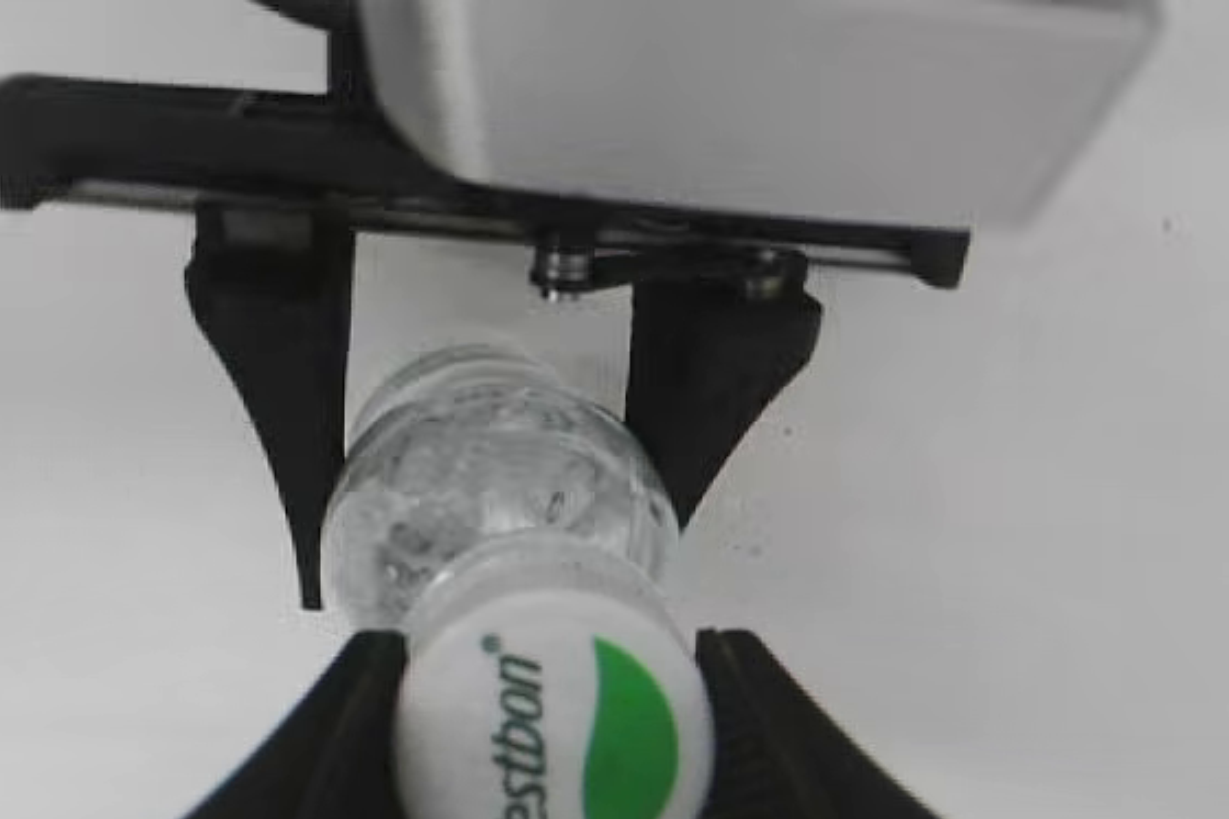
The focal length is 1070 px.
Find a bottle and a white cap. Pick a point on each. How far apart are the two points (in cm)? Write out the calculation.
Bottle: pixel (547, 642), depth ≈ 9.5 cm
White cap: pixel (551, 730), depth ≈ 9.5 cm
Offset in the image plane ≈ 0.8 cm
Depth offset = 9.5 − 9.5 = 0.0 cm
Distance = √(offset in the image plane² + depth offset²) = √(0.8² + 0.0²) = 0.8 cm
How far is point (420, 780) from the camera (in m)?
0.099
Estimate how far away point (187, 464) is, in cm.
26.4
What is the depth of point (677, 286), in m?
0.184
